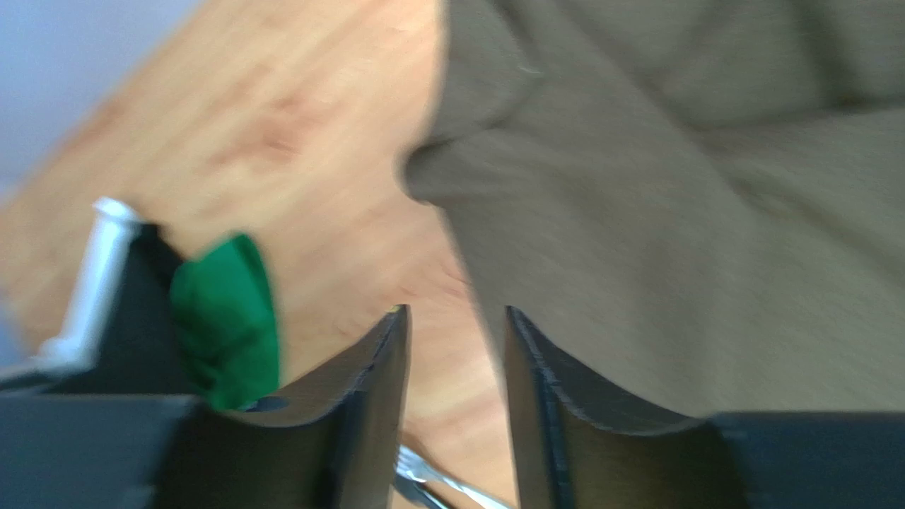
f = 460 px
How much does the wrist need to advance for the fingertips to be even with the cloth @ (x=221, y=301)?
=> That'd be 0.149m.
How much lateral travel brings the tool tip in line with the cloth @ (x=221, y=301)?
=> My estimate is 0.212m to the left.
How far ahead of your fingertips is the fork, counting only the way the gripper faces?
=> Still 0.027m.
